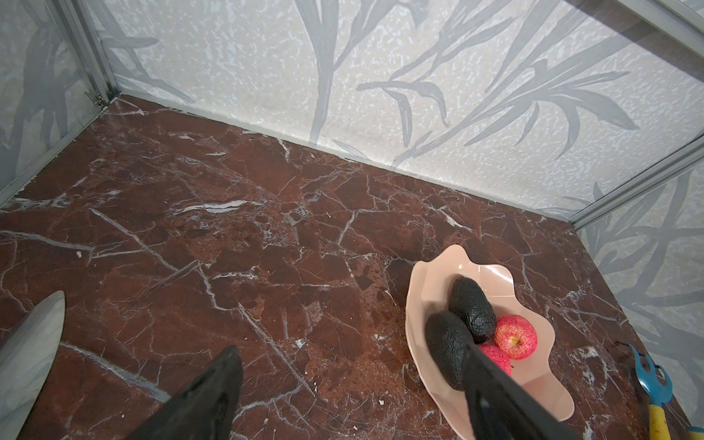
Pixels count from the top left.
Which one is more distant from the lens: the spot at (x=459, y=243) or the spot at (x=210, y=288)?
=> the spot at (x=459, y=243)
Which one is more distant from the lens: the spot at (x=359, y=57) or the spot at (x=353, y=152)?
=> the spot at (x=353, y=152)
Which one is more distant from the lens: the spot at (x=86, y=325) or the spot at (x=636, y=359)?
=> the spot at (x=636, y=359)
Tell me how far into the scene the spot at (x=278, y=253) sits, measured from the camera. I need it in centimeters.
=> around 37.4cm
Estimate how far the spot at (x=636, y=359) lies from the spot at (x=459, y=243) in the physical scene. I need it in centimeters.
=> around 37.0cm
